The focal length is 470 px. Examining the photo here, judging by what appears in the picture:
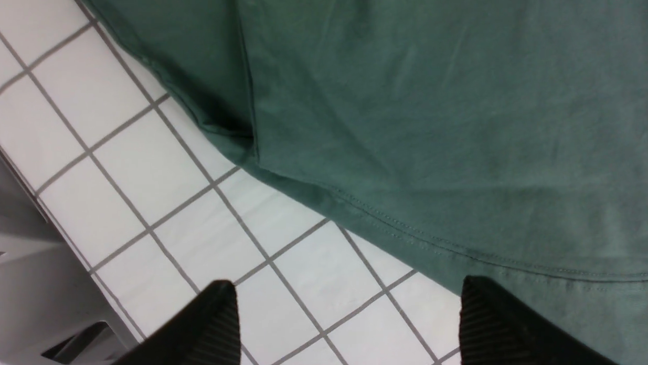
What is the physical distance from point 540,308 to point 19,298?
1.360 feet

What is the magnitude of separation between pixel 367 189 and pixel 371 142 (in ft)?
0.08

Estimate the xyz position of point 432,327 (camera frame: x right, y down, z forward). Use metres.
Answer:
(0.056, 0.076, 0.246)

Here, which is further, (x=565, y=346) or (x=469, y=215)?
(x=469, y=215)

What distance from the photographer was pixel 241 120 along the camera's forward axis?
22.9cm

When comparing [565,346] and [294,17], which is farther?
[294,17]

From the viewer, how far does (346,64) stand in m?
0.23

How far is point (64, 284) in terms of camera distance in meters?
0.45

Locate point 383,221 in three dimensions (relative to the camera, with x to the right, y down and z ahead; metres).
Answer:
(0.030, 0.019, 0.236)

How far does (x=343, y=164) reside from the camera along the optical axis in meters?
0.22

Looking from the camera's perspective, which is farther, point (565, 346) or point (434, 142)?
point (434, 142)

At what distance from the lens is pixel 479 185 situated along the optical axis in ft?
0.76

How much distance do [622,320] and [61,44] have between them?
30.5 centimetres

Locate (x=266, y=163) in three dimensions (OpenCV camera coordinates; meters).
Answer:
(-0.025, -0.008, 0.211)

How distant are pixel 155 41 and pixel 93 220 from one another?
3.76 inches

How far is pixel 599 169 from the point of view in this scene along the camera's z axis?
0.23 metres

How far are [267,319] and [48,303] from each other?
0.29m

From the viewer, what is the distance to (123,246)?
0.811 feet

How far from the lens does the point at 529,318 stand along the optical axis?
9.1 centimetres

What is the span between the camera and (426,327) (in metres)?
0.25

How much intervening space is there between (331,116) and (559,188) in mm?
116
